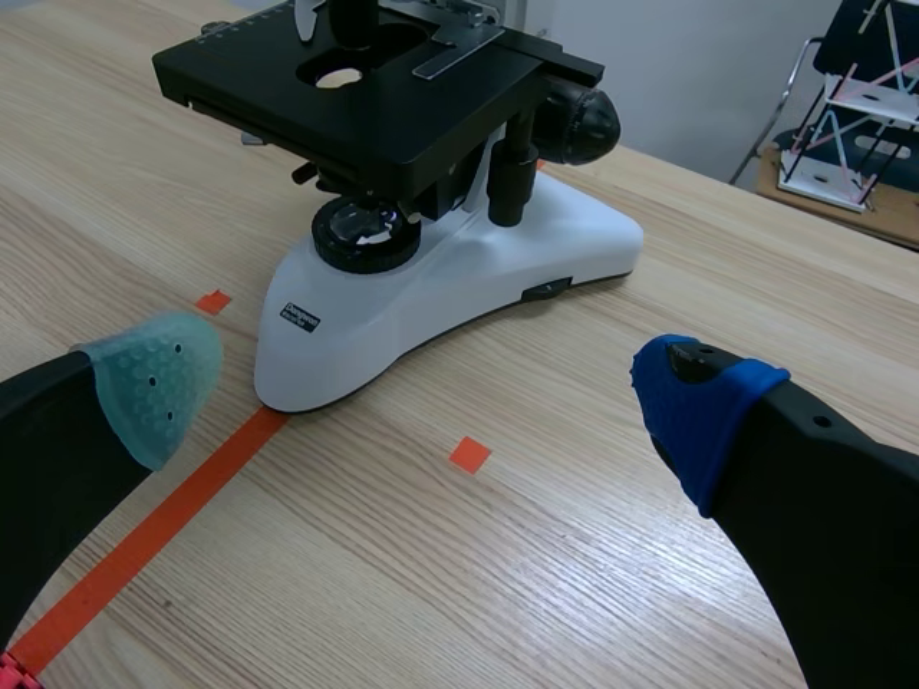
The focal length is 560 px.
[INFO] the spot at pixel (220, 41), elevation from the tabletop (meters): 0.19
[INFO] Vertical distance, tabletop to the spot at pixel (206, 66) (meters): 0.19
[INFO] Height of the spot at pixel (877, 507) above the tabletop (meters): 0.25
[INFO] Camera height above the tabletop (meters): 0.30
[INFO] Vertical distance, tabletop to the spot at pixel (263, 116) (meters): 0.18
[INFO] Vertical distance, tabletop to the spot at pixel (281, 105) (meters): 0.19
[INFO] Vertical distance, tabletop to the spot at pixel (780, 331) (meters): 0.00
